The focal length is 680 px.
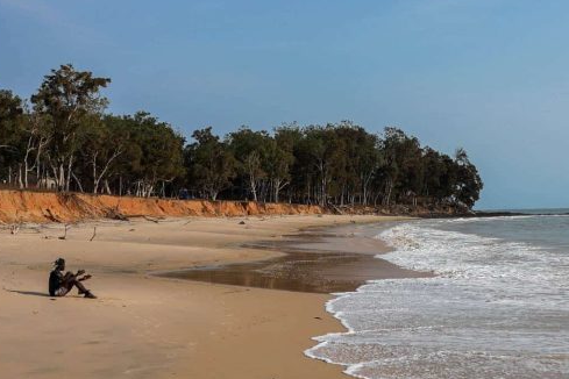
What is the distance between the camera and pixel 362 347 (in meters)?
8.74

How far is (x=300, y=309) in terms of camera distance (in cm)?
1176

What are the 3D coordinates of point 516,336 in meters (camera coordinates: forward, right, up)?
(9.44, 3.12, -2.00)

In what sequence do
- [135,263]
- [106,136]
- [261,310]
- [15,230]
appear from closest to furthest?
[261,310] → [135,263] → [15,230] → [106,136]

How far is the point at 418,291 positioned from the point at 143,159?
55.4 meters

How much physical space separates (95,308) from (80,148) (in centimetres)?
5080

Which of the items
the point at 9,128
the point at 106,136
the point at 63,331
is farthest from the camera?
the point at 106,136

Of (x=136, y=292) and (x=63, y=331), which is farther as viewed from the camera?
(x=136, y=292)

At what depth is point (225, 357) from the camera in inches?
308

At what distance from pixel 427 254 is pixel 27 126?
34.7 metres

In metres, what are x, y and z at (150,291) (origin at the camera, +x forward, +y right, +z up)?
(13.16, -2.64, -2.01)

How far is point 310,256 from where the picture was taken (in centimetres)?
2446

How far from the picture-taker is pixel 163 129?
74332mm

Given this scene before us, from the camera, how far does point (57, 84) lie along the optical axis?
164 feet

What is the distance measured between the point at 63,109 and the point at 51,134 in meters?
2.61

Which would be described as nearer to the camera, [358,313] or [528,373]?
[528,373]

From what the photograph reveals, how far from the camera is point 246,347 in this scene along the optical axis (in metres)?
8.50

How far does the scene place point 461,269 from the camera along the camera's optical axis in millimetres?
19636

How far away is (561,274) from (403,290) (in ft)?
19.1

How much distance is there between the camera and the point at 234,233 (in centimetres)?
3961

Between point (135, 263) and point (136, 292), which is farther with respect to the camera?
point (135, 263)

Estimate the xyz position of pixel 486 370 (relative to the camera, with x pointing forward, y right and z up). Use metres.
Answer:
(7.54, 2.19, -1.97)

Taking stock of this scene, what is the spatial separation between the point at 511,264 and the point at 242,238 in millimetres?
16004
